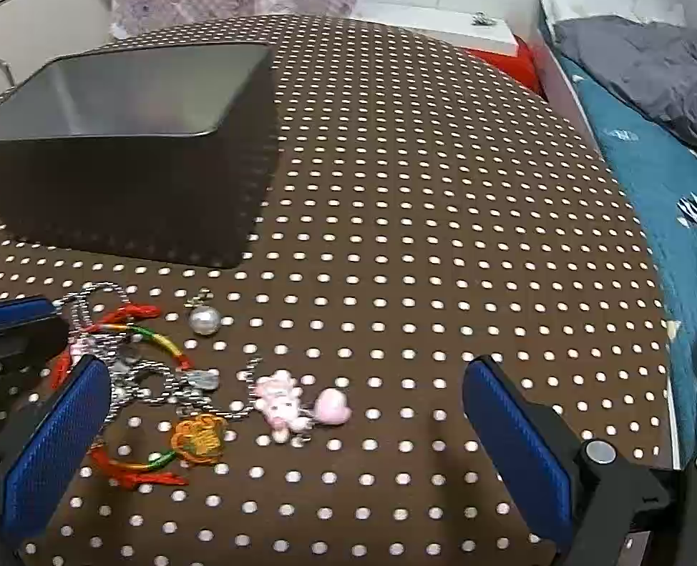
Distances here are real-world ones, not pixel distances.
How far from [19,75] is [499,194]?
96.4 cm

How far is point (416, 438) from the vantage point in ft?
0.47

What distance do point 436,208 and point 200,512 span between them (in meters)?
0.17

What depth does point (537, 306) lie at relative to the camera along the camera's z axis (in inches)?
7.16

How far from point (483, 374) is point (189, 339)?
0.11 metres

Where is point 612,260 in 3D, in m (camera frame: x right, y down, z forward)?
(0.137, -0.008, 0.200)

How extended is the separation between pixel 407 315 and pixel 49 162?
0.16m

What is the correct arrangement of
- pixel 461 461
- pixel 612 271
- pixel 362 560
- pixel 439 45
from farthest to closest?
pixel 439 45, pixel 612 271, pixel 461 461, pixel 362 560

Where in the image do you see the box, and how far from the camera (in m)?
(137,151), 0.141 m

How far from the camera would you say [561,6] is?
1154 mm

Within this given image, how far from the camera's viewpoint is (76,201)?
163 mm

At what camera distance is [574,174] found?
0.801 feet

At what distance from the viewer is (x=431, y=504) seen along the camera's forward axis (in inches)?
5.09

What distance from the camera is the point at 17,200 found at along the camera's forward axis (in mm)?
167

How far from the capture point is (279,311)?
175mm

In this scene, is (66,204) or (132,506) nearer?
(132,506)

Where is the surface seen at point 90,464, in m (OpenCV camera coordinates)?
(-0.087, 0.067, 0.127)

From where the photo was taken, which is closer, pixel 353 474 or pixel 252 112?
pixel 353 474
